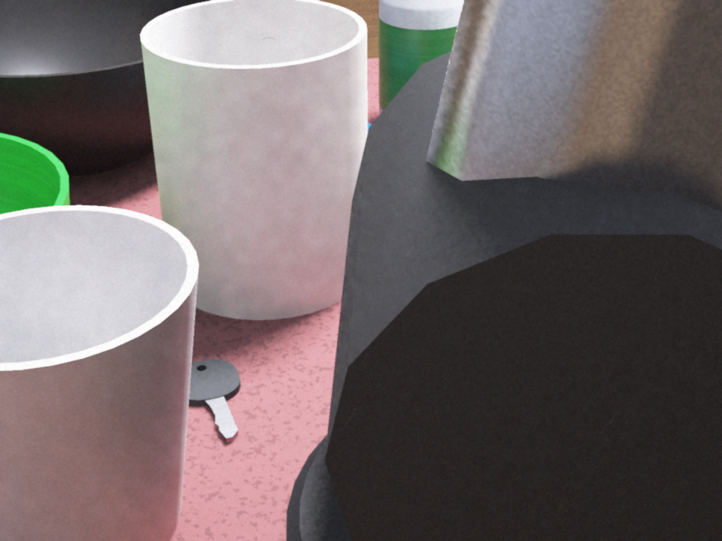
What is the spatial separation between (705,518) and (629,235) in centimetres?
7.2

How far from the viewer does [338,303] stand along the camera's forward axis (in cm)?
46.4

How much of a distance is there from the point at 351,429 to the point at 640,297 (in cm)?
6.3

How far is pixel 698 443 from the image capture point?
21.6 cm

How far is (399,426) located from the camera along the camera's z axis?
0.22 meters

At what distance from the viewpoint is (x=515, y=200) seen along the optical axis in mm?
210

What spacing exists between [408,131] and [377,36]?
111.28 inches

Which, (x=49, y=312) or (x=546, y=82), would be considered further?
(x=49, y=312)

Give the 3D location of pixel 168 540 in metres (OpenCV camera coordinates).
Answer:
(-0.061, 0.086, 0.343)

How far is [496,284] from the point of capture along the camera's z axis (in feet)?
0.65

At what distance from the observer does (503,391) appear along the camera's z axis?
0.21m

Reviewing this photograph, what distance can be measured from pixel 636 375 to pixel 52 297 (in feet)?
0.69

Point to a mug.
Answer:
(259, 146)

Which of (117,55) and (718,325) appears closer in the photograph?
(718,325)

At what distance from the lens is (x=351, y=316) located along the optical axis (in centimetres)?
22.8

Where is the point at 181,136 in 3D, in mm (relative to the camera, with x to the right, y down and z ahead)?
(-70, -53, 420)

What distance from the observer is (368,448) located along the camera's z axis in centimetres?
22.1
